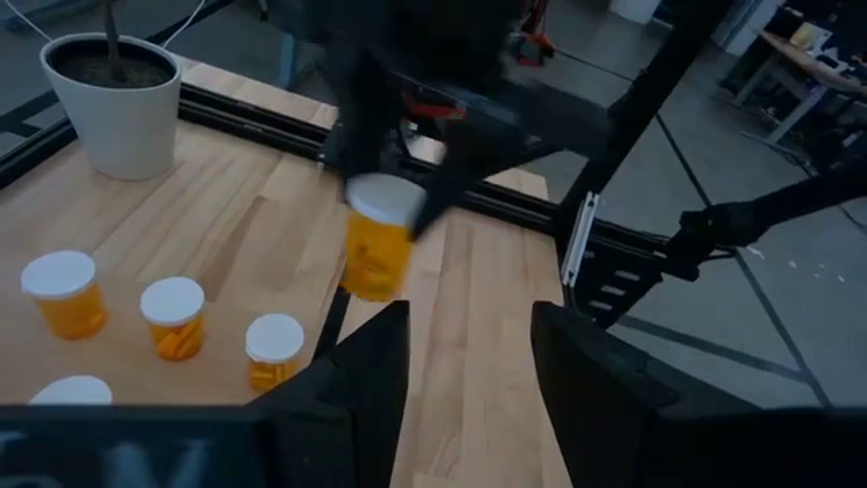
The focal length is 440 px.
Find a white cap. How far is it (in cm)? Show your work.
Pixel: (275, 332)
Edges: (247, 338), (302, 338)
Size in the image = 302 - 247 = 55 px
Actual size: about 4.3 cm
Depth = focal length * actual size / size in the image = 440 * 4.3 / 55 = 34.4 cm
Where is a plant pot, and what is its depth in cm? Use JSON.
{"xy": [125, 117], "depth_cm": 49.9}
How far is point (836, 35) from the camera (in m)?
4.782
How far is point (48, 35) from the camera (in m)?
2.232
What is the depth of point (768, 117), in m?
5.359
